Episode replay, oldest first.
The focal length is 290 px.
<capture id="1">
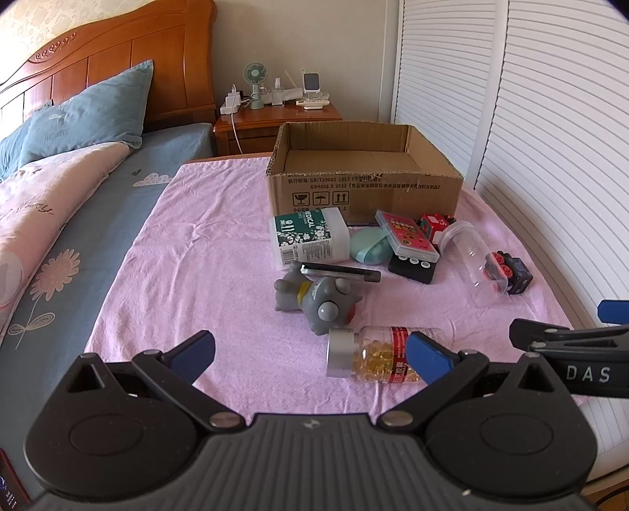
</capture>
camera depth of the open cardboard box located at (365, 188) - 33.8 centimetres
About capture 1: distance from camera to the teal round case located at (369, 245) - 31.7 centimetres
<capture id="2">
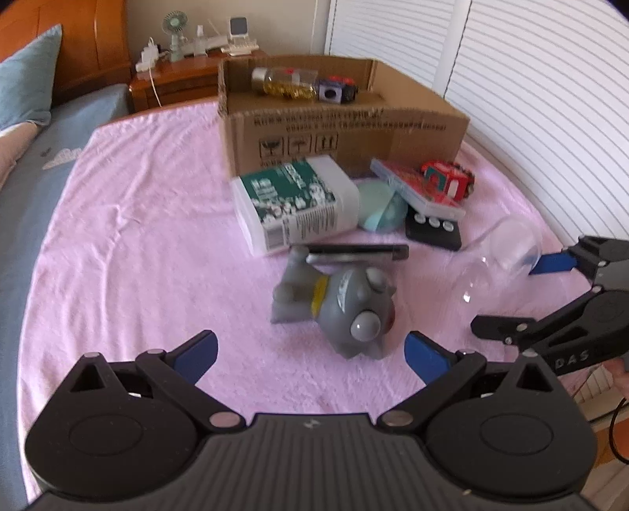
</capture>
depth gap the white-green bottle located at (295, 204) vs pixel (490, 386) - 11.3 centimetres
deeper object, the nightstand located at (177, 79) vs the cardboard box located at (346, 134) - the nightstand
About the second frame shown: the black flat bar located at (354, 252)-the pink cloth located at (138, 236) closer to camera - the black flat bar
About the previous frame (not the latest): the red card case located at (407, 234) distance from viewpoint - 31.8 centimetres
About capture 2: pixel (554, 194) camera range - 39.1 centimetres
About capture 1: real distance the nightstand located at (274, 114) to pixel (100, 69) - 87.0 centimetres
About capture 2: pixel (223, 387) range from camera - 15.1 centimetres
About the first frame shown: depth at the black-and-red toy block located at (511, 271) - 27.6 centimetres
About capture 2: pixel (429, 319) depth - 18.9 centimetres
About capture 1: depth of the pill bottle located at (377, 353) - 19.9 centimetres
